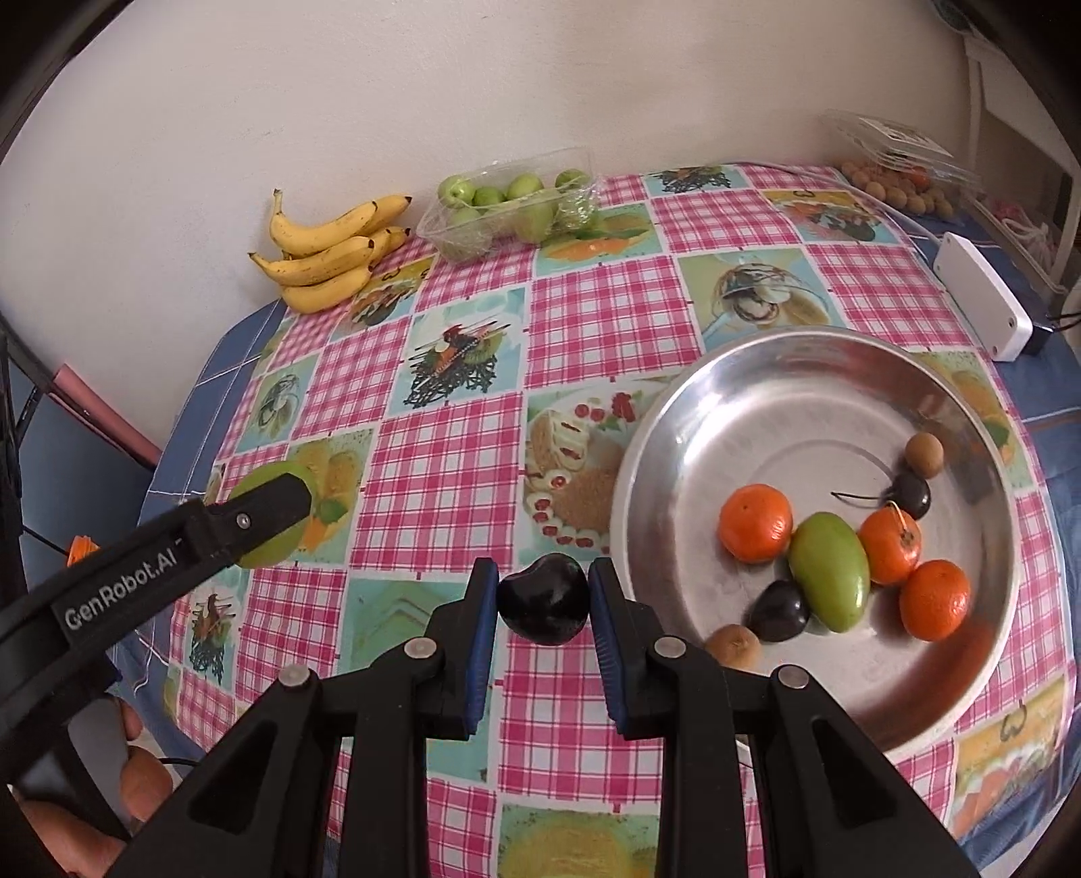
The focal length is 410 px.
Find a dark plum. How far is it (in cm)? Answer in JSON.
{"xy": [544, 598], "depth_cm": 10.9}
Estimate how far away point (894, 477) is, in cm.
16.7
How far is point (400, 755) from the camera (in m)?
0.049
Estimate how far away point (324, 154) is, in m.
0.364
